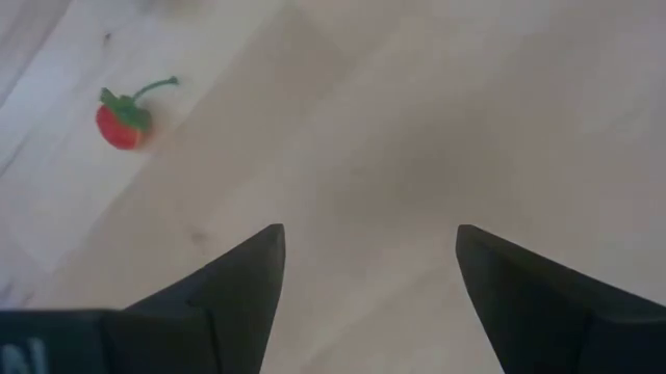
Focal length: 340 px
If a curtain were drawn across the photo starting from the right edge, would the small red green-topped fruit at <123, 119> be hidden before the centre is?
no
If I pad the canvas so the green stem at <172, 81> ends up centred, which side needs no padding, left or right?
right
